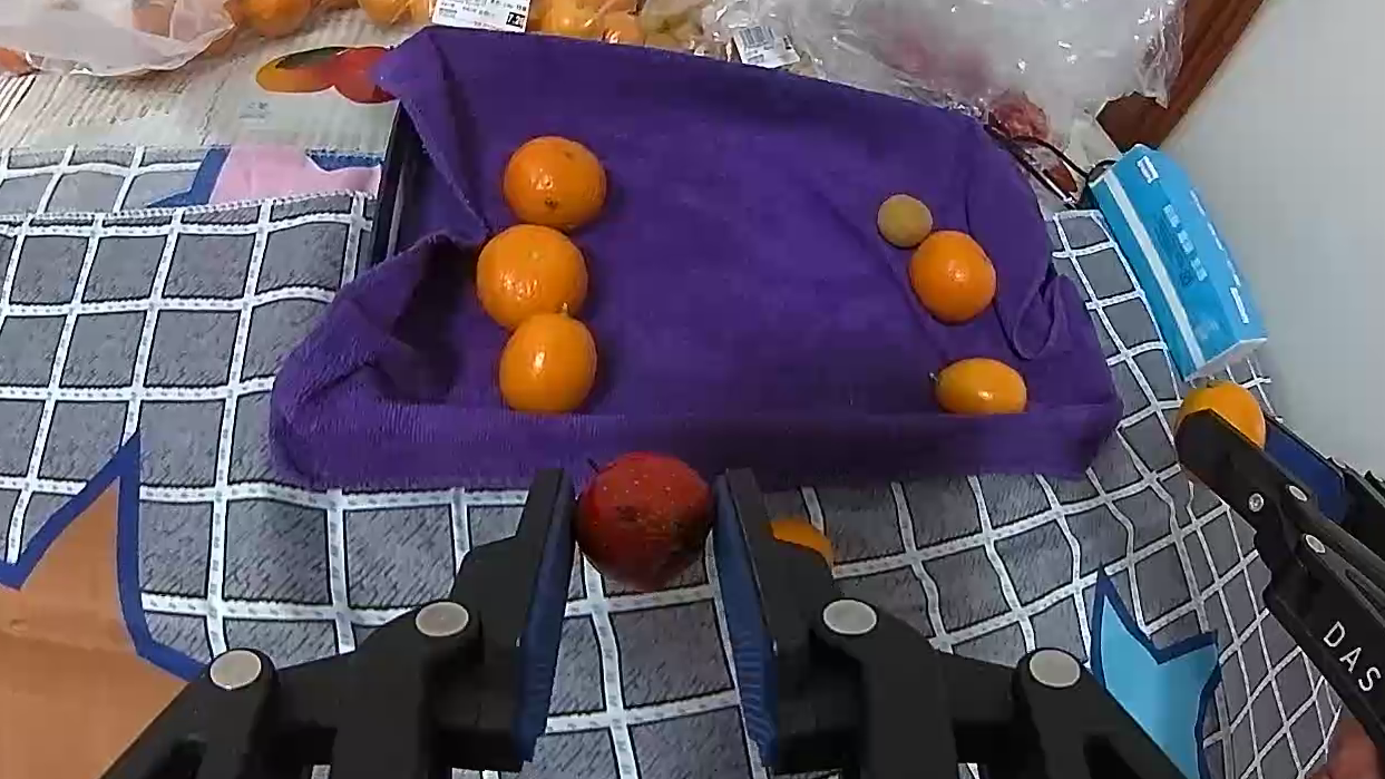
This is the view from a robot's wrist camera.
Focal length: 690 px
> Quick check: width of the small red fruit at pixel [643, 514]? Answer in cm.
The true width of the small red fruit at pixel [643, 514] is 2.2 centimeters.
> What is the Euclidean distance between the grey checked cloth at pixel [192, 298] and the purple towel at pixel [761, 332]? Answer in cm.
The vector from the grey checked cloth at pixel [192, 298] to the purple towel at pixel [761, 332] has a length of 23.2 centimeters.
